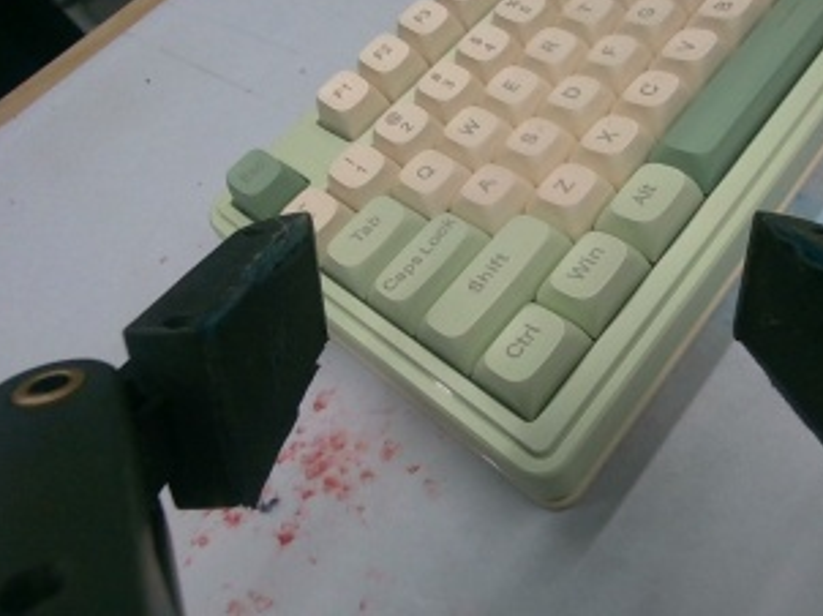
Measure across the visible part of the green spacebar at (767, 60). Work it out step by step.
Actual size ≈ 1.7 cm
Edge pixels: (745, 43), (794, 81)
Size in the image = √((794 - 745)² + (81 - 43)²) = 62 px
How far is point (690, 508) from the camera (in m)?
0.128
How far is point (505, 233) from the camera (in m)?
0.146
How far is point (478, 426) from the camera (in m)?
0.130
